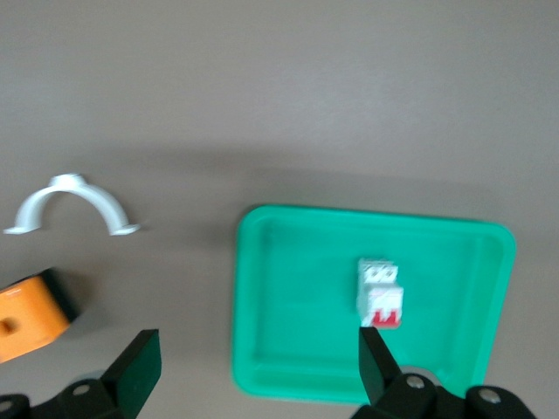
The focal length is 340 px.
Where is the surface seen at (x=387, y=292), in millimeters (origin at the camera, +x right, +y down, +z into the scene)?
(119, 93, 381)

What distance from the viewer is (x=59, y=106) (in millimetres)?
397

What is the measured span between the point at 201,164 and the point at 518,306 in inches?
17.98

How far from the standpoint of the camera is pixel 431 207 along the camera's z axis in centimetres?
41.9

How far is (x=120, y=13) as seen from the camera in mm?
372

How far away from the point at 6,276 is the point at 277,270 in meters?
0.37

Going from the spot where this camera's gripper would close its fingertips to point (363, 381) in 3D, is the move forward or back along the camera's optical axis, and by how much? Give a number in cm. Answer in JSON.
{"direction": "back", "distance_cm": 2.4}

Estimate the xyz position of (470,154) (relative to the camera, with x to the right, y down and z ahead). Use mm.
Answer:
(226, -68, 402)

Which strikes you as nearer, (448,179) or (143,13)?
(143,13)

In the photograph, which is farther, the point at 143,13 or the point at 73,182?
the point at 73,182

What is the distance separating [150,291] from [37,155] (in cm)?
22.0

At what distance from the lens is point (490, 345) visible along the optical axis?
1.427ft

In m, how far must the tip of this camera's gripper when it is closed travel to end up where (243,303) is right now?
0.28

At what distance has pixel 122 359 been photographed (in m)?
0.12

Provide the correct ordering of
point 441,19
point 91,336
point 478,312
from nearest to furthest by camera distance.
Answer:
point 441,19, point 478,312, point 91,336

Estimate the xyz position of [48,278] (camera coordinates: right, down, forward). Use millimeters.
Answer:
(-305, 88, 438)

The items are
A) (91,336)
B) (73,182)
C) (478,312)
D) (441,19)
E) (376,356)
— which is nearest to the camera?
(376,356)

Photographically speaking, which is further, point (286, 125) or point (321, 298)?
point (321, 298)

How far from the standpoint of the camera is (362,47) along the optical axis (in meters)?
0.38

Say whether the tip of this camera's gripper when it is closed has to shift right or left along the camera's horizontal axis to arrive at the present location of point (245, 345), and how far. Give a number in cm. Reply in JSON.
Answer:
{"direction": "left", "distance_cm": 3.7}

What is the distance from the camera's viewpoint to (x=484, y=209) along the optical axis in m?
0.42

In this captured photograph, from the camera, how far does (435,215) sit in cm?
42.1

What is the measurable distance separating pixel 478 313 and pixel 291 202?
284 mm

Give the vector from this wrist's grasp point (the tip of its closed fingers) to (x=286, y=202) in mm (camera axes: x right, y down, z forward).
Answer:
(17, -71, 257)

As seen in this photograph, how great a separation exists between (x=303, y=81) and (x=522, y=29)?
0.25 meters

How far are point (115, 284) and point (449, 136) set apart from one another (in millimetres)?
464

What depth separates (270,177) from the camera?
414 millimetres
